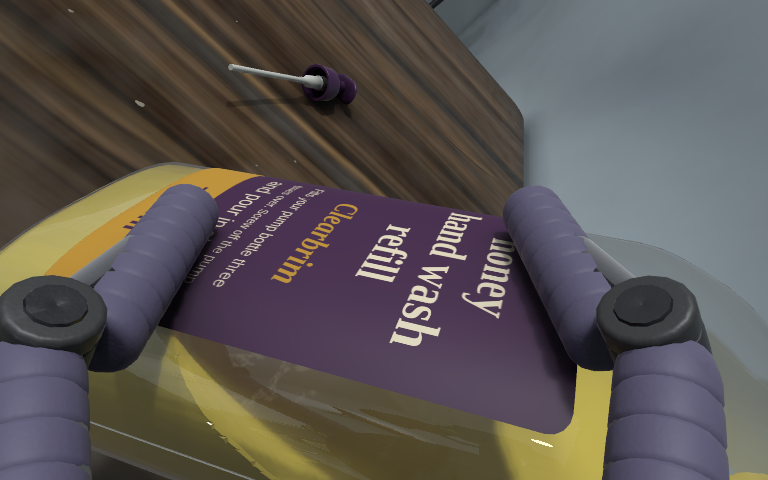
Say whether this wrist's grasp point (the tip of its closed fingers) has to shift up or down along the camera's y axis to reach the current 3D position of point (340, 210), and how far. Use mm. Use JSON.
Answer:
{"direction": "up", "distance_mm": 23}

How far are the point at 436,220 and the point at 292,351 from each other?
0.054m

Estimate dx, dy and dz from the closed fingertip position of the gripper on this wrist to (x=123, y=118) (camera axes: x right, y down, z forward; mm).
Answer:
(-156, -91, 185)

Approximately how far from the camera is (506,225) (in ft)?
0.390

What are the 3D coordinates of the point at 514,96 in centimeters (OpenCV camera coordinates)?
(27.9, -30.7, 108.3)

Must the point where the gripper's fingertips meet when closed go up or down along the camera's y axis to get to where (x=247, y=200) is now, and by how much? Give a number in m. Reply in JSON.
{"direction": "up", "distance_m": 0.026}

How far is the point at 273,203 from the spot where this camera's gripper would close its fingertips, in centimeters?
3.6

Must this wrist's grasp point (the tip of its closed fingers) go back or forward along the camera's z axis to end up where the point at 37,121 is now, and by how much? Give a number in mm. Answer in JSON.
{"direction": "forward", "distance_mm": 146}

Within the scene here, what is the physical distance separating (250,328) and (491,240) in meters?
0.060

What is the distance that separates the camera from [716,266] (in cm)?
43.5

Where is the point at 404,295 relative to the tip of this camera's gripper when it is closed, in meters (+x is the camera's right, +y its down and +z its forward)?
(0.010, -0.004, -0.026)

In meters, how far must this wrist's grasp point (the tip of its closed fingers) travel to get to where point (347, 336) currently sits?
0.034

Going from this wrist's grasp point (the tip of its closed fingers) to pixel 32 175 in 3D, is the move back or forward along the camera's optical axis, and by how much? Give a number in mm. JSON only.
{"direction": "forward", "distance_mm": 130}

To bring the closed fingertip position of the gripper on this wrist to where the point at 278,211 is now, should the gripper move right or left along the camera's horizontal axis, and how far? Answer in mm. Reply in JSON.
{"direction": "left", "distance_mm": 22}

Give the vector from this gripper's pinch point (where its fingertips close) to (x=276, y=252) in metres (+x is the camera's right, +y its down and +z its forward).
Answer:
(-0.019, -0.013, -0.013)

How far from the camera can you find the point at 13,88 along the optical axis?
10.79 inches

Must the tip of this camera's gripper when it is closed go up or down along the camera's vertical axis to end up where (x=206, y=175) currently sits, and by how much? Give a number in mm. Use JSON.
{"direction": "up", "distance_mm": 35}

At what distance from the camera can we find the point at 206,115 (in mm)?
366

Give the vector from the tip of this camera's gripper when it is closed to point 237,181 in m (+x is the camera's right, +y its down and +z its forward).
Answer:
(-0.038, -0.033, 0.020)

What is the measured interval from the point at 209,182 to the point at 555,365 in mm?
107
